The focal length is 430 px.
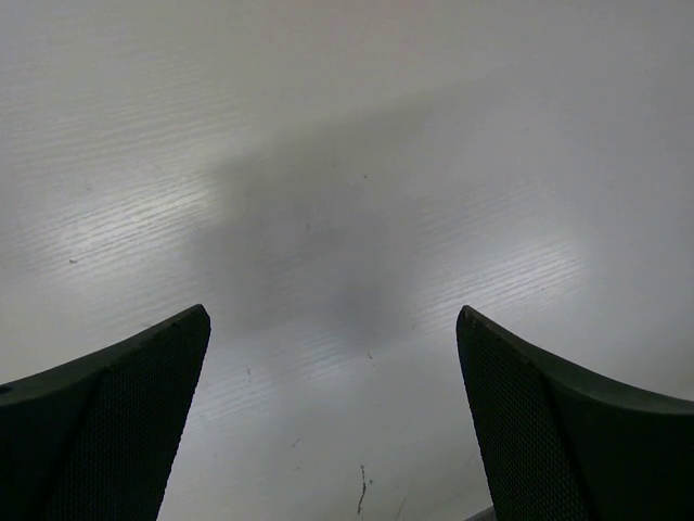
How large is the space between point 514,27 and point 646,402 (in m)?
0.30

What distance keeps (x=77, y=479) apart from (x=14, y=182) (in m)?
0.22

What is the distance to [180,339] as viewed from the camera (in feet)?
0.42

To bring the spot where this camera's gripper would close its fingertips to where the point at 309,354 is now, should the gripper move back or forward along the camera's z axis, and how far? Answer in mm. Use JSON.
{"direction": "forward", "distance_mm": 142}

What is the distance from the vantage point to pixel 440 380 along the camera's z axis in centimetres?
32.1

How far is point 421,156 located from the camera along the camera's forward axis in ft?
0.95

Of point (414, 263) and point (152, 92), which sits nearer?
point (152, 92)

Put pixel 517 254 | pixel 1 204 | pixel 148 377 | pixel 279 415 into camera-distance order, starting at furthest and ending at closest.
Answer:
pixel 517 254 > pixel 279 415 > pixel 1 204 > pixel 148 377

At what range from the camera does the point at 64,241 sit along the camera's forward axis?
0.797 ft

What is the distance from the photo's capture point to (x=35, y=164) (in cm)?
23.3

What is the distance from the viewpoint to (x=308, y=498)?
0.31m

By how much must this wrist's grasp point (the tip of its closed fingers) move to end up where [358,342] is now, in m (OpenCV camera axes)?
(0.014, 0.038, 0.150)

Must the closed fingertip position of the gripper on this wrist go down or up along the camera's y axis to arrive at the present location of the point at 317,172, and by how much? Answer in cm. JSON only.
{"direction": "up", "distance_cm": 7.6}

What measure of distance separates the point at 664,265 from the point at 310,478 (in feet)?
1.11

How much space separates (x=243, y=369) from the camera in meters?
0.28

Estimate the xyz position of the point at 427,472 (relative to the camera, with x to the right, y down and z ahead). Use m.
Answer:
(0.063, 0.163, 0.331)

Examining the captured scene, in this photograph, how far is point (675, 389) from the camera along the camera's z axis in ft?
1.27

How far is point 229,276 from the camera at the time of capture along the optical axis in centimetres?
27.0

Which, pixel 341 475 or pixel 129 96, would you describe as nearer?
pixel 129 96

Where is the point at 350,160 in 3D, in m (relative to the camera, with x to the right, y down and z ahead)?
(0.002, -0.068, 0.278)

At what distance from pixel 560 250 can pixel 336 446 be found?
22.6cm

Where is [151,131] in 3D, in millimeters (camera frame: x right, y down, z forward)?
(-114, -77, 245)

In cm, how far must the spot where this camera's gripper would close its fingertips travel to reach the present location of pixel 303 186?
14.1

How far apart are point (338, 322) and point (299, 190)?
0.305ft

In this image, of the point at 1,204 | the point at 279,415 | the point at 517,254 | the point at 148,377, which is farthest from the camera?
the point at 517,254

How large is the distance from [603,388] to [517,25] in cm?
29.3
